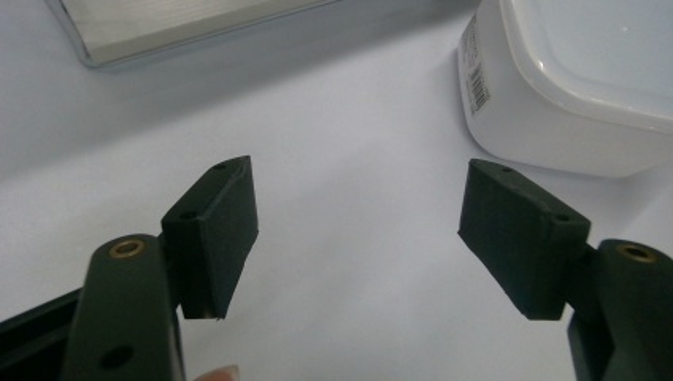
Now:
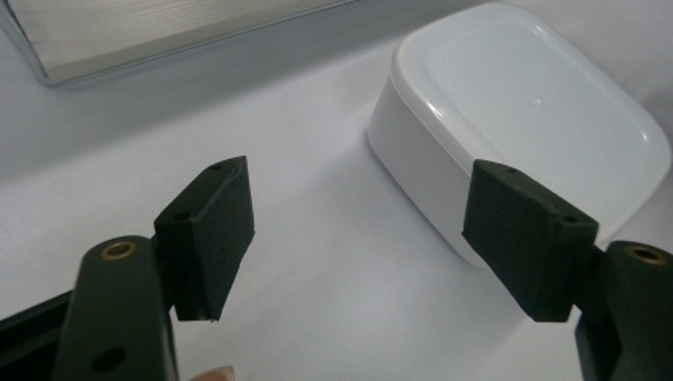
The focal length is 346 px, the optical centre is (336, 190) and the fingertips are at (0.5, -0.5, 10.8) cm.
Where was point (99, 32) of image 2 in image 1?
[140, 12]
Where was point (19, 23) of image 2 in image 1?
[63, 2]
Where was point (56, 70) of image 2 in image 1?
[98, 51]
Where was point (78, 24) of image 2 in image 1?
[119, 4]
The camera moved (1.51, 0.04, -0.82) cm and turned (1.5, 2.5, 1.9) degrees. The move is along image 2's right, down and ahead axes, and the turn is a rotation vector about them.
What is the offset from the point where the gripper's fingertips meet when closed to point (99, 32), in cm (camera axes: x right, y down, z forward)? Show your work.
In image 1: (140, 12)
Lens distortion: small, but there's too little parallax to triangulate reliably
Depth ≈ 18.5 cm
Right of the camera ≈ -12.9 cm
Down from the camera ≈ -8.6 cm
Offset = (right, down, depth) - fingertips = (-12.9, -8.6, 18.5) - (0.5, -0.5, 10.8) = (-13.4, -8.1, 7.7) cm
Between the fingers? no
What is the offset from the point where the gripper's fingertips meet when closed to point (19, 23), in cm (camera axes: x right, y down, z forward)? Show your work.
In image 1: (63, 2)
Lens distortion: small
Corrected for the turn = (63, 2) rotated by (-1.5, -2.5, -1.9) degrees = (35, 17)
Parallax in x = 35 - 19 = 16 px
Pixels from centre = 35 - 336 = -301 px
Depth = (focal length * move right - pixels from centre * move ahead) / parallax = (346 * 1.51 - (-301) * (-0.82)) / 16 = (522.46 - 246.82) / 16 = 275.64 / 16 = 17.2 cm
Right of the camera ≈ -15.9 cm
Down from the camera ≈ -8.4 cm
Offset = (right, down, depth) - fingertips = (-15.9, -8.4, 17.2) - (0.5, -0.5, 10.8) = (-16.4, -7.9, 6.4) cm
Between the fingers? no
